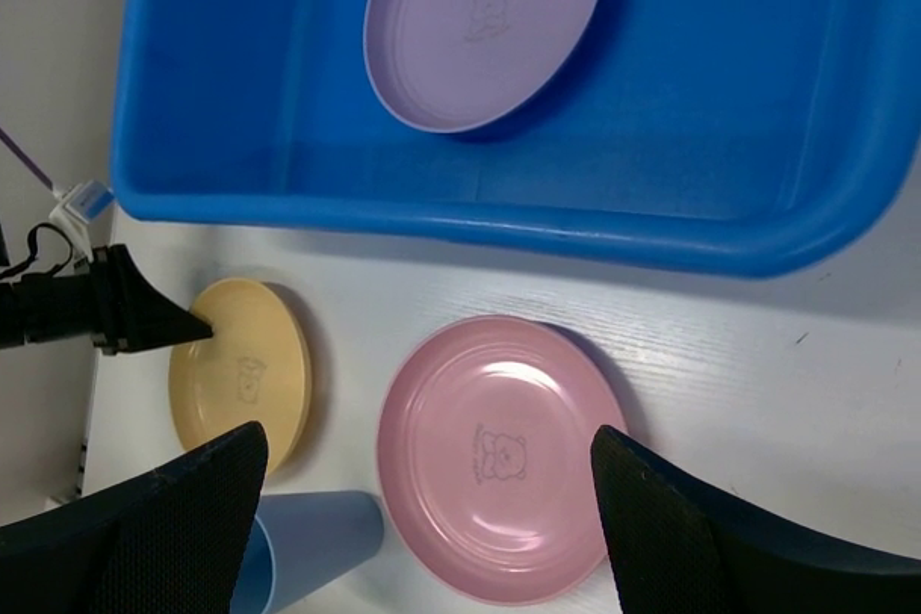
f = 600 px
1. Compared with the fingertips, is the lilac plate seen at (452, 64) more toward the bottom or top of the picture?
top
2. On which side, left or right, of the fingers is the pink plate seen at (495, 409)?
right
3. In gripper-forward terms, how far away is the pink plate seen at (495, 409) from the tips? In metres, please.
approx. 0.169 metres
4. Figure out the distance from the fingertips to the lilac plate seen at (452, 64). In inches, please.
approx. 15.3 inches
